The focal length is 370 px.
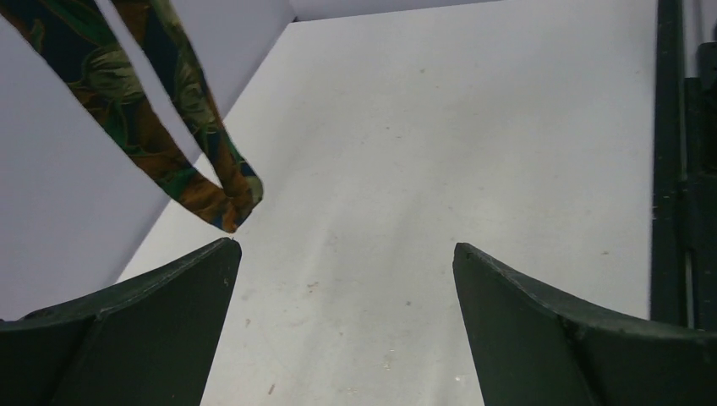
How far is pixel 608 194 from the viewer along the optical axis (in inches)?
16.05

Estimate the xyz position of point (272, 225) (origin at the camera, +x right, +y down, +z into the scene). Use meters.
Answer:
(-0.126, 0.027, 0.551)

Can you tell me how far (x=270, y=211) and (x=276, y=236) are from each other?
5.1 centimetres

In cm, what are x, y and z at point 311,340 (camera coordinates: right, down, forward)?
(-5.3, 15.8, 43.4)

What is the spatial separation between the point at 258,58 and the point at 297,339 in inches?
25.13

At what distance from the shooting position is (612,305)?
1.148 ft

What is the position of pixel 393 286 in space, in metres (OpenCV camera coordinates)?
(0.044, 0.093, 0.436)

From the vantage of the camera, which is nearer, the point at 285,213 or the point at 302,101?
the point at 285,213

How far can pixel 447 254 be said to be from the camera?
0.43 metres

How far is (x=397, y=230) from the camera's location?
0.47 m

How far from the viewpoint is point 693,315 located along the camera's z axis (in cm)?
32.6

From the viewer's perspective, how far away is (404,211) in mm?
487

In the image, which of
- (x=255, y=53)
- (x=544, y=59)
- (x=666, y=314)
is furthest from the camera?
(x=255, y=53)

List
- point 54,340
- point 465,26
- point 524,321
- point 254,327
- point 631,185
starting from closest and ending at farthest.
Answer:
point 54,340 → point 524,321 → point 631,185 → point 254,327 → point 465,26

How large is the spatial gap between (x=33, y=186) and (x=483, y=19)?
74.3 cm

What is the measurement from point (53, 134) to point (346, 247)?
437mm

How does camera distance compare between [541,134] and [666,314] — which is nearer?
[666,314]

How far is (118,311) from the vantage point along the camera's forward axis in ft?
0.25

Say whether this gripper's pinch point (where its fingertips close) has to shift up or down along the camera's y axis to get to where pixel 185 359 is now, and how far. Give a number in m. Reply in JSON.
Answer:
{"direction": "down", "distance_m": 0.027}

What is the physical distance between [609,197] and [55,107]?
717 millimetres

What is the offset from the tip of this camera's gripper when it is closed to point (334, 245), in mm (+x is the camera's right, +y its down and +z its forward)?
(-25, 34, 344)

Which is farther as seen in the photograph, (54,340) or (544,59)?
(544,59)

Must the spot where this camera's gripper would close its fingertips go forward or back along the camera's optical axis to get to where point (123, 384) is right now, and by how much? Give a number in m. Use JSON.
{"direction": "back", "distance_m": 0.071}

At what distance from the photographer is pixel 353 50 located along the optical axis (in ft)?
2.37

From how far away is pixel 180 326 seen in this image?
0.336 feet

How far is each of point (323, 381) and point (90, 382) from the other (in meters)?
0.37

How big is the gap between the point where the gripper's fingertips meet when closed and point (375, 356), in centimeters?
29.1
